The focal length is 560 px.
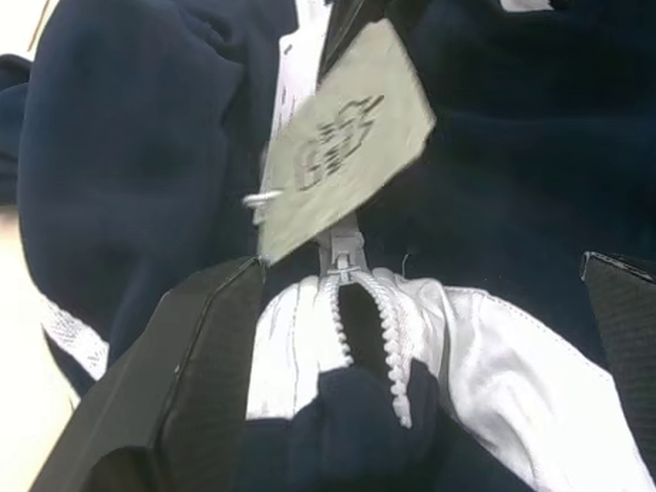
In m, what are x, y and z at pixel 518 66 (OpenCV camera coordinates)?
(0.079, -0.074, 0.224)

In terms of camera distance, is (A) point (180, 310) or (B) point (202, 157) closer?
(A) point (180, 310)

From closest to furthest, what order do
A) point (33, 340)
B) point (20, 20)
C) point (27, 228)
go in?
point (27, 228) < point (33, 340) < point (20, 20)

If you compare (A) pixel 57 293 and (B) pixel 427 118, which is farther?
(A) pixel 57 293

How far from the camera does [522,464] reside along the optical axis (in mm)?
140

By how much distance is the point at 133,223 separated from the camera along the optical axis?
7.64 inches

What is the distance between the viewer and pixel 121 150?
0.20 meters

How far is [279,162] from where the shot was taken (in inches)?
8.33

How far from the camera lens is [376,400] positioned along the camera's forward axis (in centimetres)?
12.5

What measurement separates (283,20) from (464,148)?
0.12 m

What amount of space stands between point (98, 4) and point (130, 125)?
4.6 cm

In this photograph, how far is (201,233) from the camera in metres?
0.20

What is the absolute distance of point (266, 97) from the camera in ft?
0.81

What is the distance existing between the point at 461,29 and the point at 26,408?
0.816 feet

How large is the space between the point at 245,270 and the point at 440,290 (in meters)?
0.09

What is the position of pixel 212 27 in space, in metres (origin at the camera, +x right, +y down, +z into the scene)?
(-0.052, -0.099, 0.255)

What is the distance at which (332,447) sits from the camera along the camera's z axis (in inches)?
4.89

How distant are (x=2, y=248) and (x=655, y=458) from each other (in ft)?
1.06

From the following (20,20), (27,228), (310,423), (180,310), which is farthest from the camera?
(20,20)

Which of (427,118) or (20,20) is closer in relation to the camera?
(427,118)

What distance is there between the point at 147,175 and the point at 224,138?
0.04 m

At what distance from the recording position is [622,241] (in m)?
0.18

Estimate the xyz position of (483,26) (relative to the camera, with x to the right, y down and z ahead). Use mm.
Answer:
(66, -94, 232)
